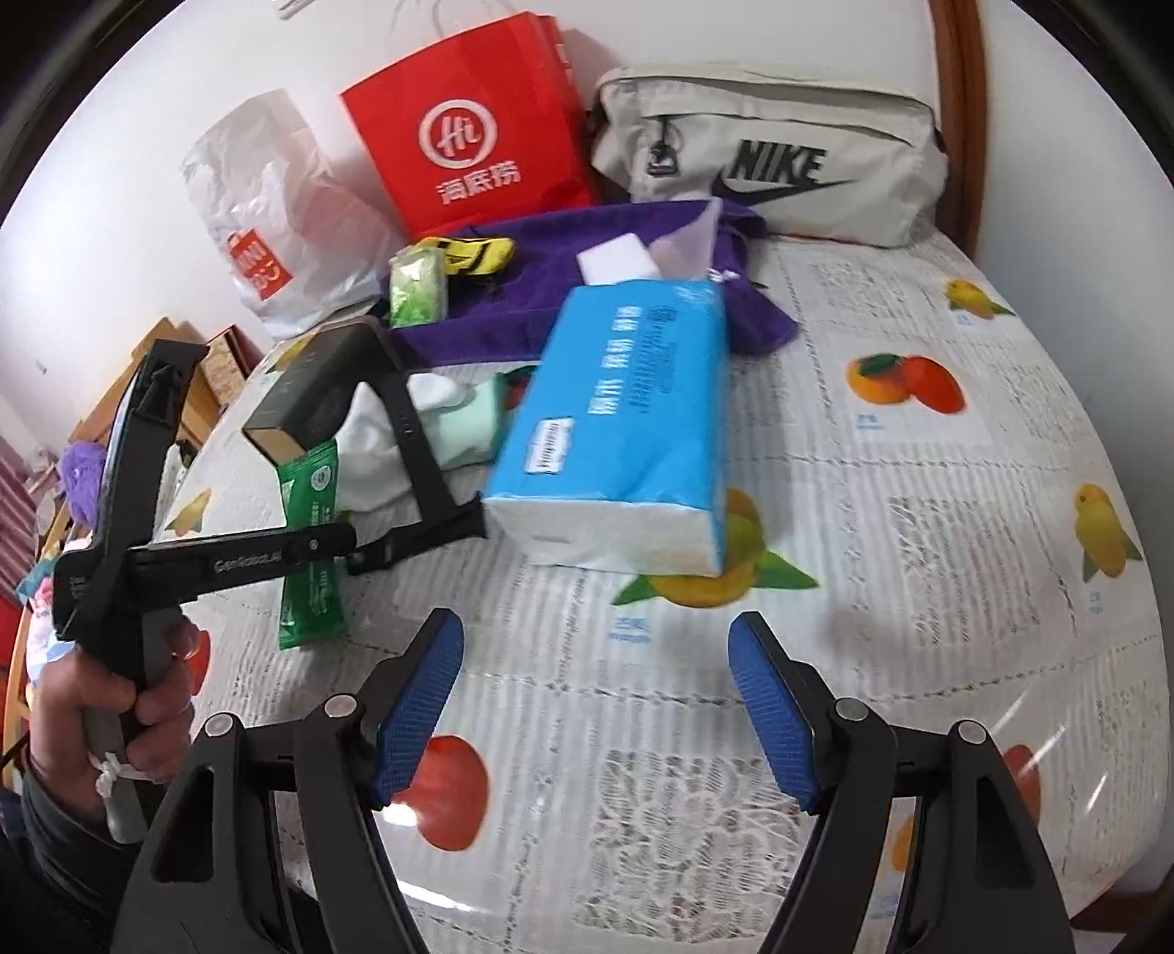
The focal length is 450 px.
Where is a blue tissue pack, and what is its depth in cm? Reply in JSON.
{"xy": [609, 475], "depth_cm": 16.2}
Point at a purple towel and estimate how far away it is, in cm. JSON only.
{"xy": [503, 319], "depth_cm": 28.9}
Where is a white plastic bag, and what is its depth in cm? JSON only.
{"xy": [307, 249], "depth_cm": 37.8}
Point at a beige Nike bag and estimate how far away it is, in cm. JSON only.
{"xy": [829, 160], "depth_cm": 27.9}
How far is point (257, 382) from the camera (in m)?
0.454
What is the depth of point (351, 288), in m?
0.446
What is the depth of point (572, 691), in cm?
17.3
